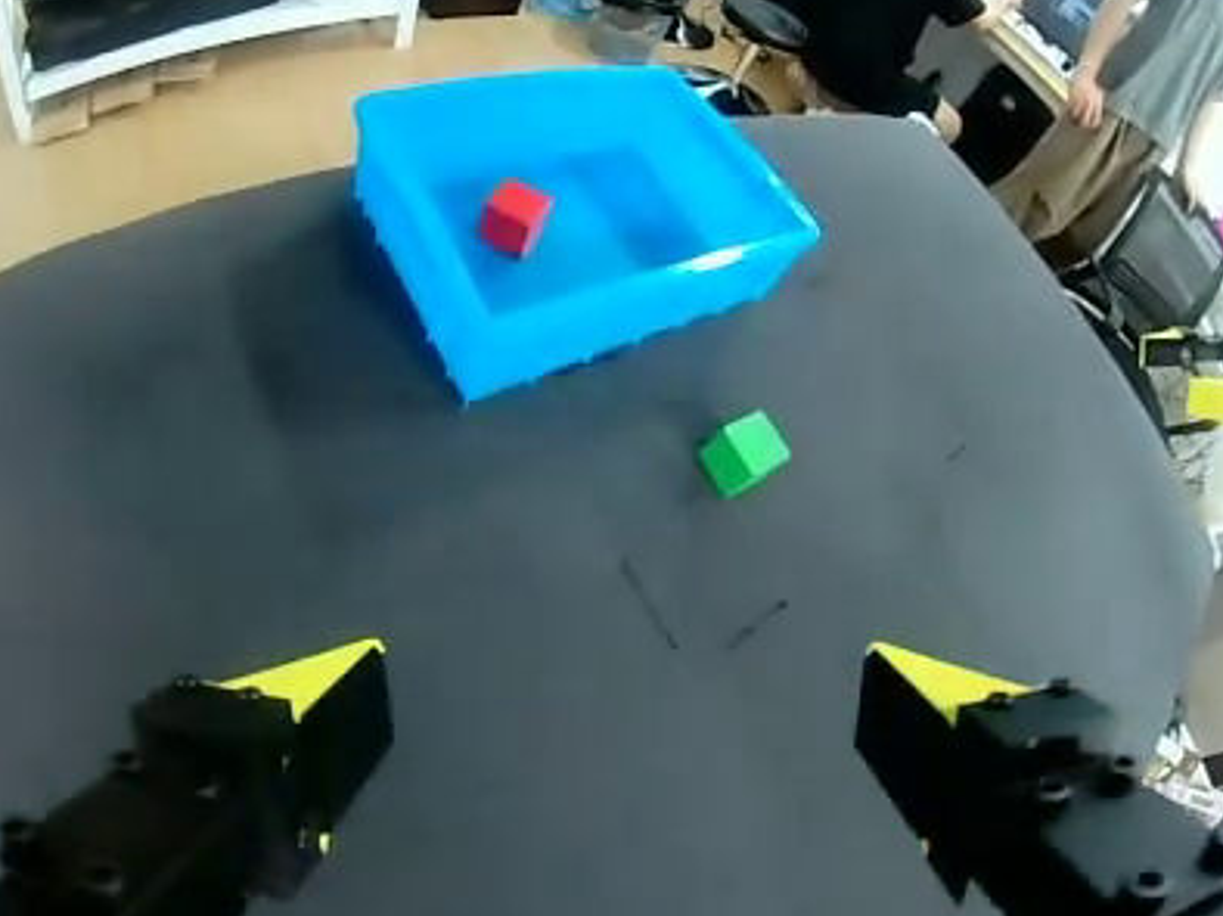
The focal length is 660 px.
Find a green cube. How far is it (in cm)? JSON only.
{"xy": [743, 454], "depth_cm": 31.9}
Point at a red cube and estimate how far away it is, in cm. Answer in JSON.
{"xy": [513, 215], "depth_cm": 33.9}
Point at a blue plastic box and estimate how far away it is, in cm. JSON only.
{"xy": [594, 324], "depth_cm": 30.8}
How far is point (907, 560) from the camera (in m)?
0.360
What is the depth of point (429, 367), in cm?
31.6
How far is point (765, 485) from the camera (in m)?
0.350
